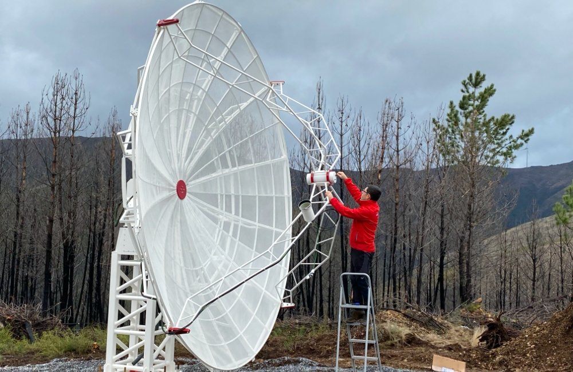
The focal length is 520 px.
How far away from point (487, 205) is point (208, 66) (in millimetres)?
17217

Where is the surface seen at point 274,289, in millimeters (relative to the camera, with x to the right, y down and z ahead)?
(-255, 2253, 11273)

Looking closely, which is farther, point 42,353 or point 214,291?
point 42,353

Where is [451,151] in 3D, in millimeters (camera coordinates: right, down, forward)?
(8926, -1872, 28094)

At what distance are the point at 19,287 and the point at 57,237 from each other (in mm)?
17680

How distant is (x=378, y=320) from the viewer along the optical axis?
16.1m

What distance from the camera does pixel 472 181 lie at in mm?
21859

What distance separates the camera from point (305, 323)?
1928cm

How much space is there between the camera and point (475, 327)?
16.9m

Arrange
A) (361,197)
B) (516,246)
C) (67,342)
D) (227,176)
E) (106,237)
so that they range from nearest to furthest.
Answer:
(361,197) → (227,176) → (67,342) → (106,237) → (516,246)

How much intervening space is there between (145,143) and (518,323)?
553 inches

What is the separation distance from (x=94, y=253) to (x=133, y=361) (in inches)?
865

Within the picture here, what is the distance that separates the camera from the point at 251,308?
1071cm

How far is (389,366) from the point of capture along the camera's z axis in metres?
12.3

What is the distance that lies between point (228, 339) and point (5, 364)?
26.4 ft

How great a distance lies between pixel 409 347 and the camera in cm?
1453

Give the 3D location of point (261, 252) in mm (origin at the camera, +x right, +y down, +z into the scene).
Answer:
(-554, 1449, 11297)

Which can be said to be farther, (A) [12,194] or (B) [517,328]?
(A) [12,194]

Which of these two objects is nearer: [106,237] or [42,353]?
[42,353]

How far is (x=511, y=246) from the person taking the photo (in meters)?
43.2

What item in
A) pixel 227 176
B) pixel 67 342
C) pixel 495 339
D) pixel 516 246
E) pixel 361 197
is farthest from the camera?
pixel 516 246

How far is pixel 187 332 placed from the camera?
7.29 meters

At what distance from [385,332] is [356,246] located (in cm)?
723
